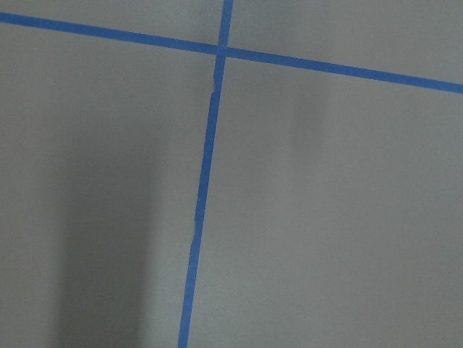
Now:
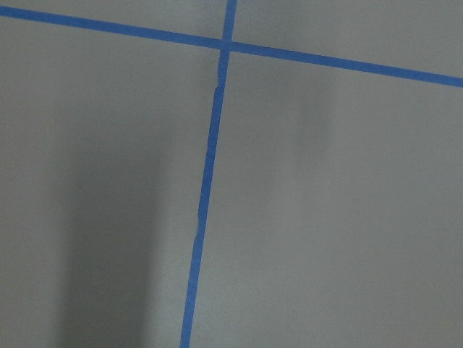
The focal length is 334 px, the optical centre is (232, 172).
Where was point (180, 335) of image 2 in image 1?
[177, 338]
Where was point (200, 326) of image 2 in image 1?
[197, 330]
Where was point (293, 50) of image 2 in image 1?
[288, 55]
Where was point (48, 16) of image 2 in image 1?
[44, 22]
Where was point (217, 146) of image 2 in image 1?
[213, 151]
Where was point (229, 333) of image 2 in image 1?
[226, 336]
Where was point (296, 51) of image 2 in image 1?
[292, 57]
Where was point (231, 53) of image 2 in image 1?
[226, 59]
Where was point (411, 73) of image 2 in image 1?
[405, 78]
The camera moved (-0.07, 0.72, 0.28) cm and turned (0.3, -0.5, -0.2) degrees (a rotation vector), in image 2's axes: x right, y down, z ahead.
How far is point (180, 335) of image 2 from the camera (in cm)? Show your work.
Same point in image 1: (177, 338)
Lens distortion: small
Without the rotation = (177, 338) rotated by (-0.3, 0.5, 0.2) degrees = (179, 340)
Shift in y = 340 − 335 = 5 px, too small to triangulate
Depth ≈ 35.0 cm
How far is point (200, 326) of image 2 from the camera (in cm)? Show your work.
Same point in image 1: (197, 330)
Lens distortion: small
Without the rotation = (197, 330) rotated by (-0.3, 0.5, 0.2) degrees = (199, 332)
Shift in y = 332 − 326 = 6 px, too small to triangulate
Depth ≈ 35.1 cm
